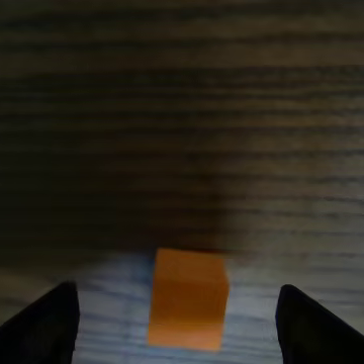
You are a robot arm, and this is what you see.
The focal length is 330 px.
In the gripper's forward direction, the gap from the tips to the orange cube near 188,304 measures 9 millimeters.
